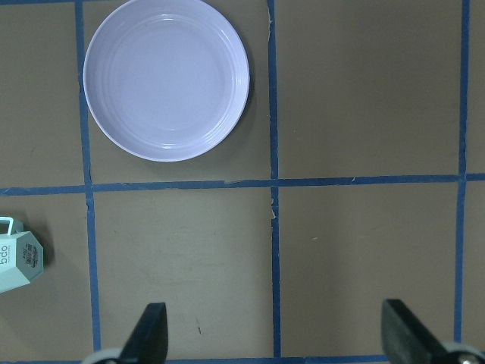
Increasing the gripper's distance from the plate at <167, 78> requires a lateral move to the right.
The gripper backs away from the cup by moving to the right.
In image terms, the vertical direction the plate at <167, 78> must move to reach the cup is down.
